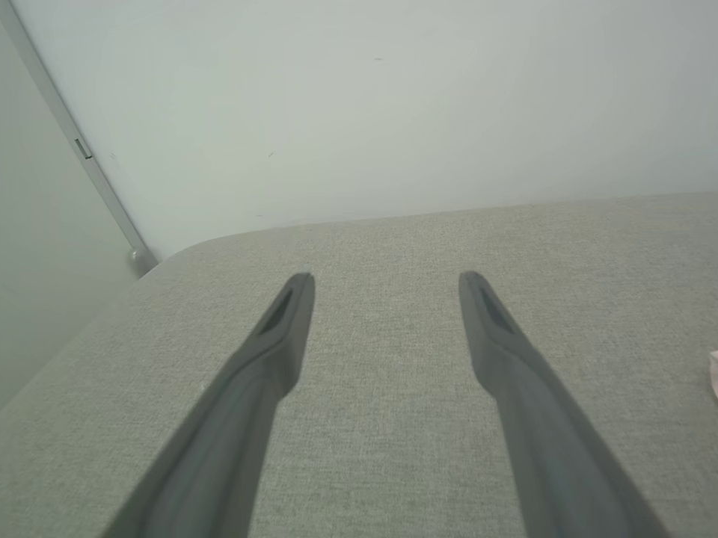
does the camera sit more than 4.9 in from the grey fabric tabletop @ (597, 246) Yes.
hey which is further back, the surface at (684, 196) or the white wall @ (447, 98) The white wall @ (447, 98).
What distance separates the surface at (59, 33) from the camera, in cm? 58.5 cm.
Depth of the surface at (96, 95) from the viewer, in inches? 25.1 in.
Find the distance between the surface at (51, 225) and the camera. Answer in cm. 64.8 cm.
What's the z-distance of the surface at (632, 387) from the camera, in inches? 7.3 in.
